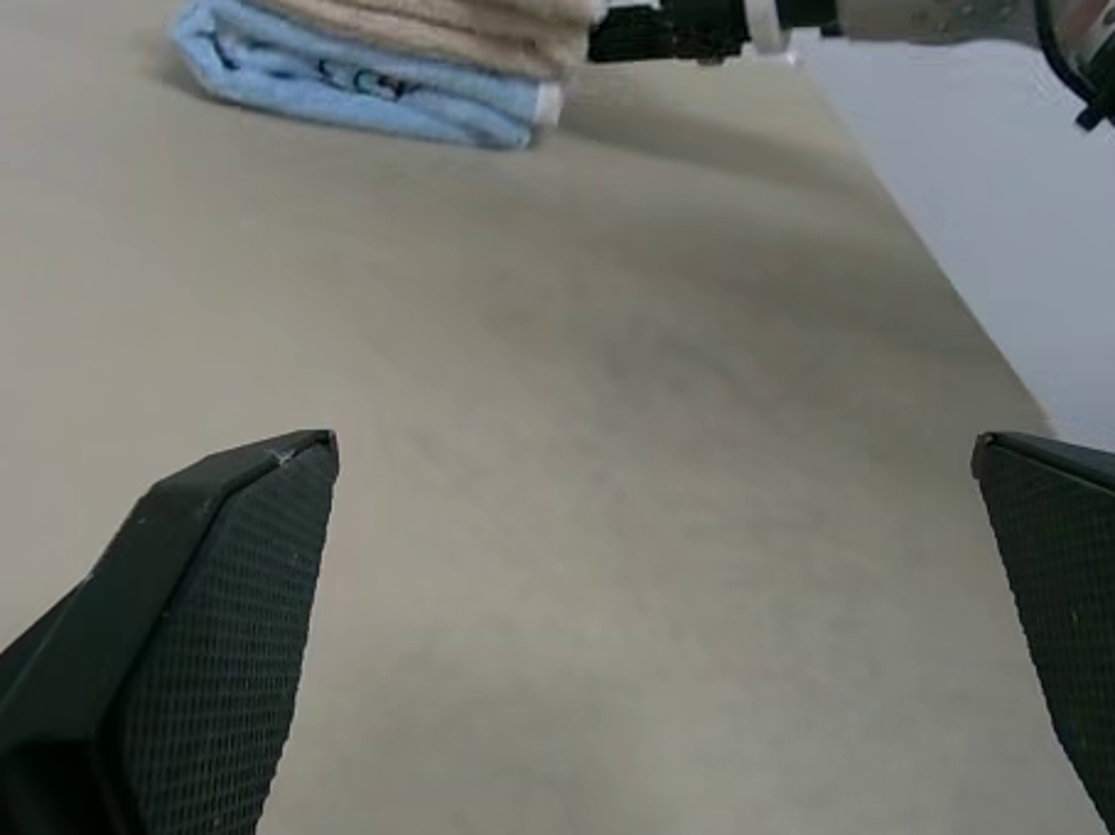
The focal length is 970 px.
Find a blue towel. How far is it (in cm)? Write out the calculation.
Location: (256, 60)
Endpoints: (176, 29), (532, 133)
Apparent size = √((532 - 176)² + (133 - 29)²) = 371 px
Real size ≈ 15.7 cm
Distance from the camera = focal length · real size / apparent size = 970 · 15.7 / 371 = 41.0 cm
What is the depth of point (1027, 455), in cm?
9.4
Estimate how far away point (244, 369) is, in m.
0.243
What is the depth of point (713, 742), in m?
0.179
